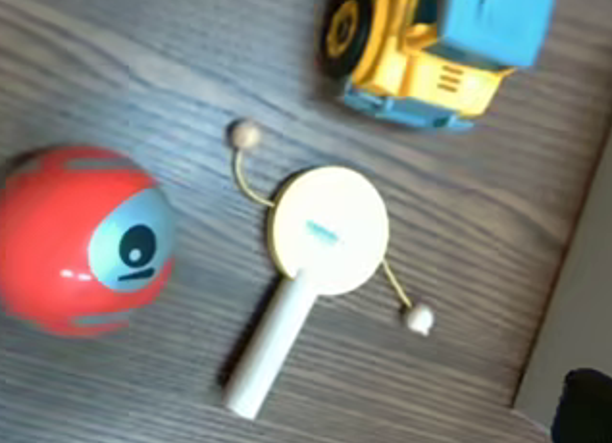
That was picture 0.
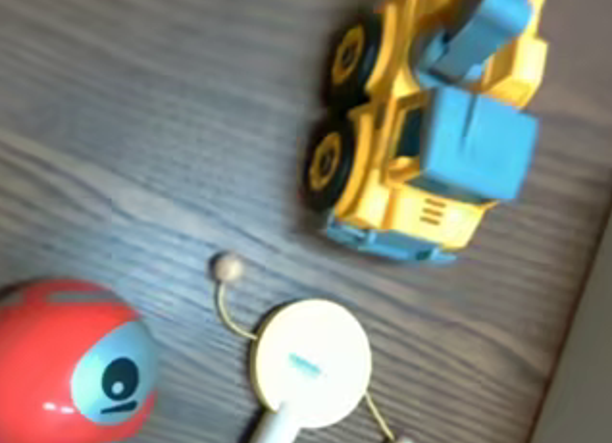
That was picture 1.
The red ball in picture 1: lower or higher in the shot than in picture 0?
lower

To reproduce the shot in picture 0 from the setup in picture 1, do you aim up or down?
down

